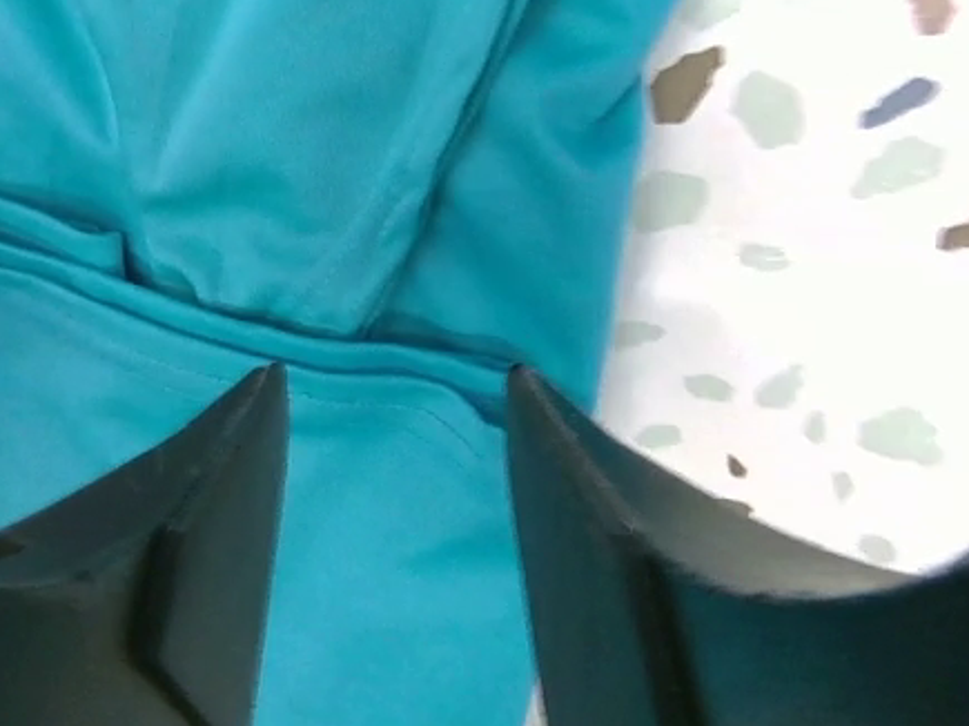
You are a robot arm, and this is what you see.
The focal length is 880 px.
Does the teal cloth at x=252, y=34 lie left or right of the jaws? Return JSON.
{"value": "left"}
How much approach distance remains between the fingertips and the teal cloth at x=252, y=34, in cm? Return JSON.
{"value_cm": 9.9}
